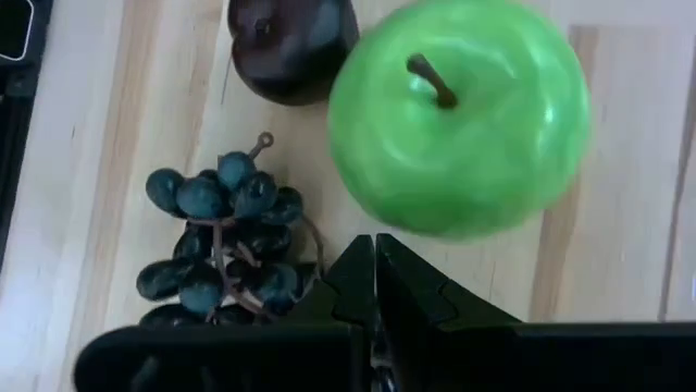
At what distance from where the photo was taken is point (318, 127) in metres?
0.177

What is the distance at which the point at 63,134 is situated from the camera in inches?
9.09

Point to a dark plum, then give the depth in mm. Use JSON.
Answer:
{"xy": [291, 38], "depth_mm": 133}

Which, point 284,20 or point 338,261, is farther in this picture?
point 284,20

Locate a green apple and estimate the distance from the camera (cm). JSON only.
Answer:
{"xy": [462, 113], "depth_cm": 9.5}

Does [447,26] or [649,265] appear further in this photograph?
[649,265]

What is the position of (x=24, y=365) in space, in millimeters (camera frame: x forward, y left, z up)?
(225, 206, -110)

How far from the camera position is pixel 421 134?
0.312 ft

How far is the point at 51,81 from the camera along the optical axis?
0.238 meters

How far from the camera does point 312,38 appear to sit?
0.134m

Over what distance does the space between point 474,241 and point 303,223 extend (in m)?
0.079

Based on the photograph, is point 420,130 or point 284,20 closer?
point 420,130

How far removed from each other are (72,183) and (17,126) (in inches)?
2.60

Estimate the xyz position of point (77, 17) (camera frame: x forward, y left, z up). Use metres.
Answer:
(0.236, 0.181, 0.118)

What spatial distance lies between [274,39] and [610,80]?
13.6cm

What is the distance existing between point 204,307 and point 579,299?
5.75 inches

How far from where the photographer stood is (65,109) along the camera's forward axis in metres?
0.232

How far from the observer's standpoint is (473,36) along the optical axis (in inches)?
3.73

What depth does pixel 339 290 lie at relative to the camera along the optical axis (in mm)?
70
